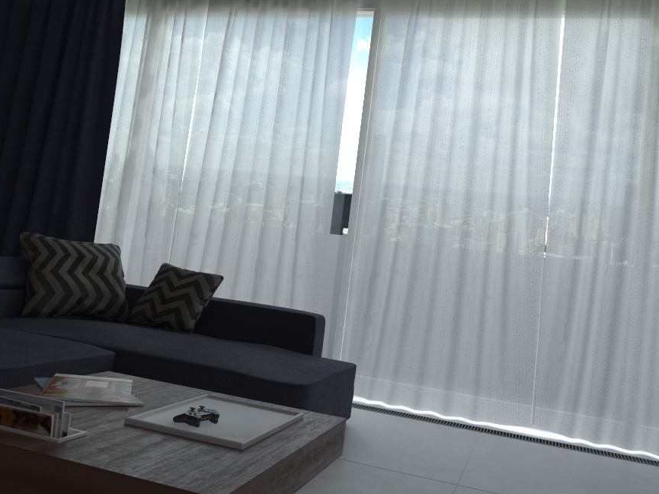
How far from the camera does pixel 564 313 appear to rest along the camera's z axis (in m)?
3.76

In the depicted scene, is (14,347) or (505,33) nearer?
(14,347)

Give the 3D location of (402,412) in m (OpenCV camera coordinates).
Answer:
(0.41, 0.93, 3.94)

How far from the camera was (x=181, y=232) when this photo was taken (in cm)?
459

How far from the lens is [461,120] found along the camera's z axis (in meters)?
4.05

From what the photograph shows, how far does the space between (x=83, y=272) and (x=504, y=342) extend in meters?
2.36

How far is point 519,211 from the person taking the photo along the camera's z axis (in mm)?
3912

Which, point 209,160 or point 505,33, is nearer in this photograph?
point 505,33

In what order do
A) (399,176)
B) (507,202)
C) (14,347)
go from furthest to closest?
(399,176), (507,202), (14,347)

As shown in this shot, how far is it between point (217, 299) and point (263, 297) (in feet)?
2.07

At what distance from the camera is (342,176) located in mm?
4381

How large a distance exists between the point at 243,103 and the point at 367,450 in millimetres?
2550

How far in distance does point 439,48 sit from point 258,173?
142cm

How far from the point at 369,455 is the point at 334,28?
2.72 metres

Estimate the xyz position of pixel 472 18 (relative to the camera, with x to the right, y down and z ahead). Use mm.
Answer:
(890, -1415, 4068)

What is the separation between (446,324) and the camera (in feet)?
13.1

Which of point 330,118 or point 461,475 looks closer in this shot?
point 461,475

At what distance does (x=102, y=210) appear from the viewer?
4767 mm

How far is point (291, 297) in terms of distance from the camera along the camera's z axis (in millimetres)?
4283

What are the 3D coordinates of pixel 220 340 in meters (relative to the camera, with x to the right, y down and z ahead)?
(-0.55, 0.47, 3.46)

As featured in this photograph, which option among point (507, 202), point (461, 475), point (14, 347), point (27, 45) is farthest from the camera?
point (27, 45)

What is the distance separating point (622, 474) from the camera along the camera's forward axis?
10.4 ft

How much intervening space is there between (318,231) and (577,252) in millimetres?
1538
